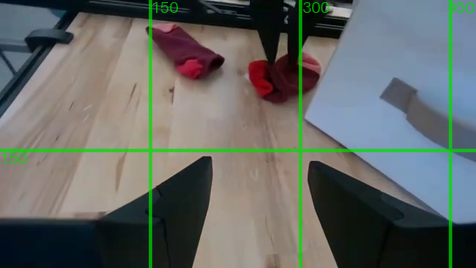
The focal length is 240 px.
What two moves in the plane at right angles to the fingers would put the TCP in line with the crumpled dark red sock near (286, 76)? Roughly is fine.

I'd say 6 cm right and 1 cm up.

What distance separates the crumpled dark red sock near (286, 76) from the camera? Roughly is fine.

It's 36 cm away.

